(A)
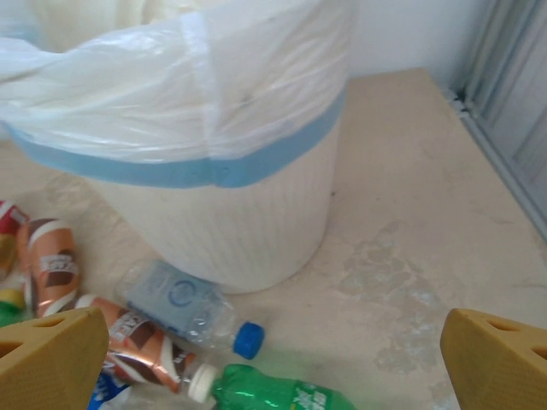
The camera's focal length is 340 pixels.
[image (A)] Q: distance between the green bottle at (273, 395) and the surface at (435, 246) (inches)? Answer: approx. 9.8 inches
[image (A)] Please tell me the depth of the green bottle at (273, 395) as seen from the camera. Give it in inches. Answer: approx. 10.7 inches
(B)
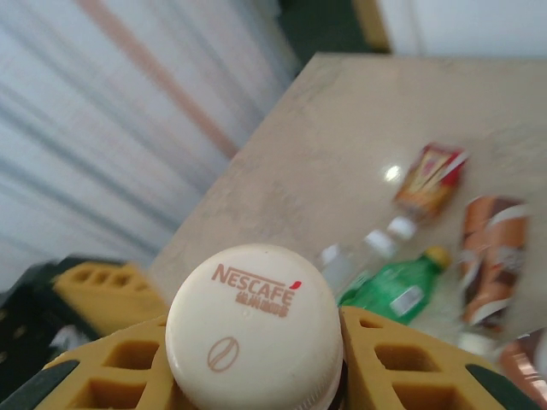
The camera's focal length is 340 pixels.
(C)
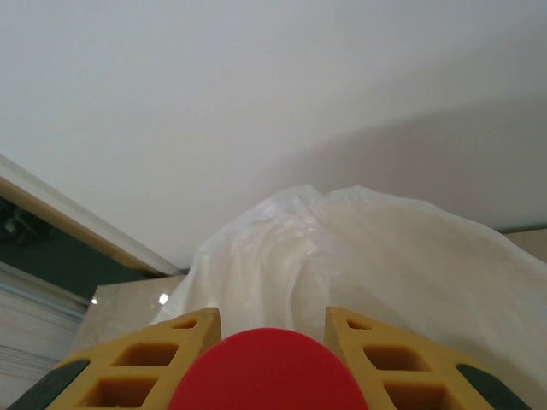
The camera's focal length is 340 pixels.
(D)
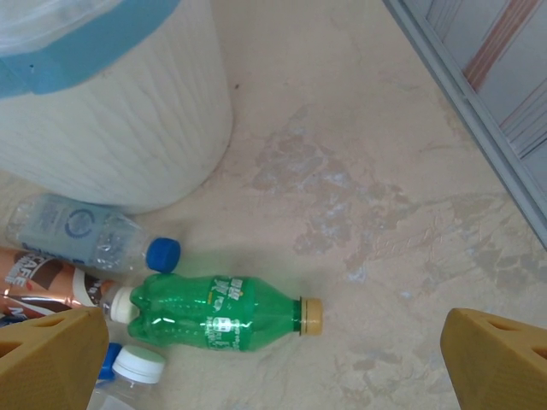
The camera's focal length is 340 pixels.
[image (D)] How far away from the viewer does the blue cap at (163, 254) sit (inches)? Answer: approx. 12.0 inches
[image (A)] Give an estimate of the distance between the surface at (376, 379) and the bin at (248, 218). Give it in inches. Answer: approx. 8.1 inches
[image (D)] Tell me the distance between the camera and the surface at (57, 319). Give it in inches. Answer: approx. 3.3 inches
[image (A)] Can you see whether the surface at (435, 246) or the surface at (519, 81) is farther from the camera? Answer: the surface at (519, 81)
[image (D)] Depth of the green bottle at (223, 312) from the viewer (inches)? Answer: approx. 10.3 inches
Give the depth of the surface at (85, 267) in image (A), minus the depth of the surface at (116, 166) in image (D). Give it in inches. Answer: 6.9 inches
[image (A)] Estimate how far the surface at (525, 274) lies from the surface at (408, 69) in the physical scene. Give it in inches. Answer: approx. 15.7 inches
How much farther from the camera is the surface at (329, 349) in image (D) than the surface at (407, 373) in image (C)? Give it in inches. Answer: 9.6 inches
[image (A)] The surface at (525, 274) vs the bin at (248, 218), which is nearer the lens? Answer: the bin at (248, 218)
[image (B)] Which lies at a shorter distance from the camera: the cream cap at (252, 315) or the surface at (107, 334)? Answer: the cream cap at (252, 315)
